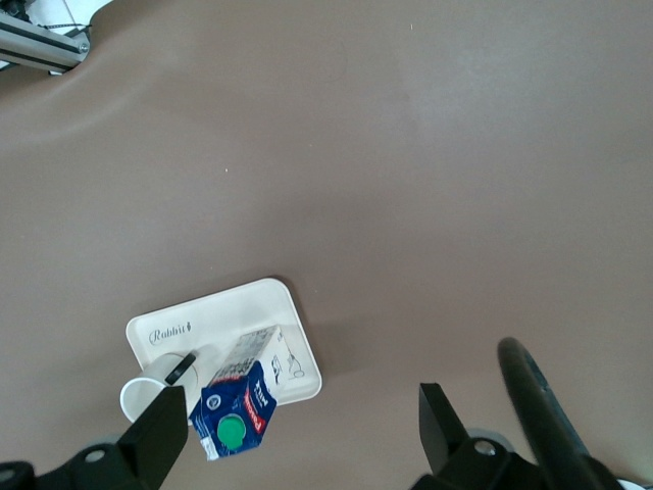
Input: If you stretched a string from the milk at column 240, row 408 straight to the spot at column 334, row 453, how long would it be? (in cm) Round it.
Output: Approximately 31 centimetres.
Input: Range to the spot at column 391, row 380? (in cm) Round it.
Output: I'd say 65 centimetres.
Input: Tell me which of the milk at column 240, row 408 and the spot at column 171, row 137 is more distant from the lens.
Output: The spot at column 171, row 137 sits farther back.
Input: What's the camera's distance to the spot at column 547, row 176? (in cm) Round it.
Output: Approximately 54 centimetres.
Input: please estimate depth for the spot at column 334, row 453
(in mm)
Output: The depth is 696 millimetres.
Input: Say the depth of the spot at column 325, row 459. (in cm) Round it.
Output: Estimated at 70 centimetres.
